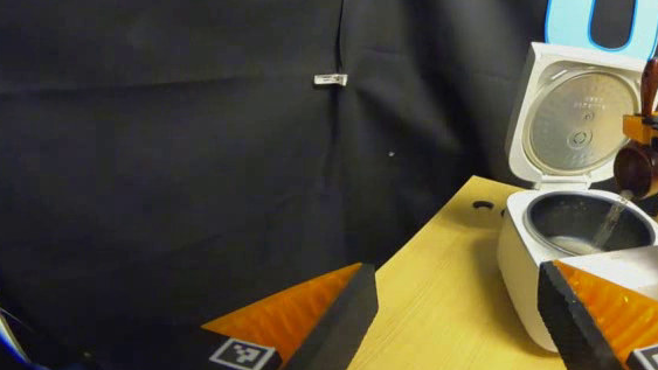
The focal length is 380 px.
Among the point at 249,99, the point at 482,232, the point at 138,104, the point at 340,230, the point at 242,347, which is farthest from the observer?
the point at 340,230

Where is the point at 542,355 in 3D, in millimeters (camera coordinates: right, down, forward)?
(260, 294, 417)

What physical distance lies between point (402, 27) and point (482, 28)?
0.219 metres

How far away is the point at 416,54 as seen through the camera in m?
0.902

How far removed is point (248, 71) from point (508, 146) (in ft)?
1.823

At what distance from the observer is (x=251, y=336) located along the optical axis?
10.8 cm

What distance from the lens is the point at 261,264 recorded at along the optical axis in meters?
1.027

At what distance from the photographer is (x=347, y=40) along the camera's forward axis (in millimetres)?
930

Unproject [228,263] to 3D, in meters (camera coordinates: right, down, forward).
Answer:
(-0.267, 0.233, 0.928)

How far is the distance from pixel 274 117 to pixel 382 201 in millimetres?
477

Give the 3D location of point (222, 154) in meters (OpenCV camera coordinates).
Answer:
(-0.237, -0.063, 0.804)

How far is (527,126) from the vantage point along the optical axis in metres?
0.489

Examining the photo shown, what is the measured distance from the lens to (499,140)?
0.883m

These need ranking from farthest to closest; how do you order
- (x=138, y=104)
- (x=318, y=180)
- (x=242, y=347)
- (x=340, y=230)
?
(x=340, y=230) → (x=318, y=180) → (x=138, y=104) → (x=242, y=347)

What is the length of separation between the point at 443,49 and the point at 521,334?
75.9 centimetres

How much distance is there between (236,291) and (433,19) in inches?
38.14

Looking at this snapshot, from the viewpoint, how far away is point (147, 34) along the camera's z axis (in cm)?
55.6

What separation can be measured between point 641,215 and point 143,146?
0.870 metres

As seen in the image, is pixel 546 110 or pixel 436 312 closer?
pixel 546 110

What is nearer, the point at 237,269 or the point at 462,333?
the point at 462,333

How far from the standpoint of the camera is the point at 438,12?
0.805 metres

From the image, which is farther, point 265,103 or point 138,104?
point 265,103

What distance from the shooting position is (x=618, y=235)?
1.596ft
